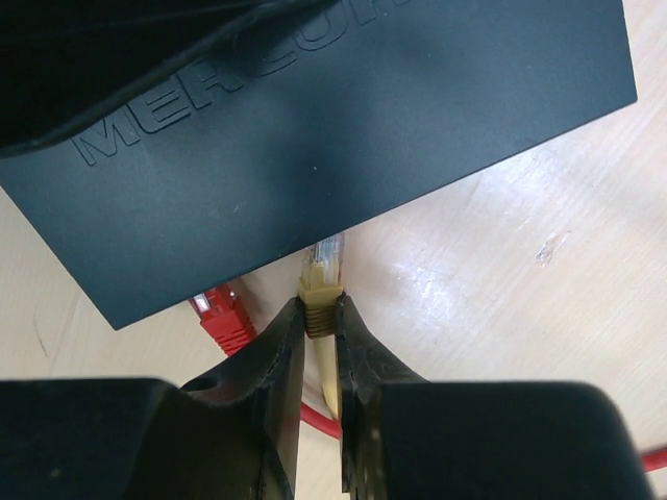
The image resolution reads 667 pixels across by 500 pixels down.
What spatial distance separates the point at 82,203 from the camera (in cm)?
10.8

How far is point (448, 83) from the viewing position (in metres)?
0.097

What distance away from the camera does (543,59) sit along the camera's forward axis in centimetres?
9.7

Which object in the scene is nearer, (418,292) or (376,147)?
(376,147)

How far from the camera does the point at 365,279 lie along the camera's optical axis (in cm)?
14.8

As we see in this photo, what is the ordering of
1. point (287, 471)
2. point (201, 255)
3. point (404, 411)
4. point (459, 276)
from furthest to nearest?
point (459, 276) → point (201, 255) → point (287, 471) → point (404, 411)

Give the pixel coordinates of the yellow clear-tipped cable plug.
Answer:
[321, 265]

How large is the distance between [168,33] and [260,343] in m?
0.067

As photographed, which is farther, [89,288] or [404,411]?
[89,288]

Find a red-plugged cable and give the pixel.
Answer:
(222, 319)

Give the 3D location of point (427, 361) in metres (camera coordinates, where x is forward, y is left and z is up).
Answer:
(0.162, -0.036, -0.043)

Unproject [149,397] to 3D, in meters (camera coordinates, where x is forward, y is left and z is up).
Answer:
(0.035, 0.016, -0.012)

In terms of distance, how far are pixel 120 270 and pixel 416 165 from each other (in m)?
0.086

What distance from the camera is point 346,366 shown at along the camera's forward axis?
0.280ft

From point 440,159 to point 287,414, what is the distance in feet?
0.233

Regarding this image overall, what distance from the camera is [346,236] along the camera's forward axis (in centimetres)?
14.2

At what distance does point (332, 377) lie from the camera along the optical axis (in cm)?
15.6

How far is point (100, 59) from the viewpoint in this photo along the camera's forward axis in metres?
0.061

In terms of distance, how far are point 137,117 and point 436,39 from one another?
73 mm
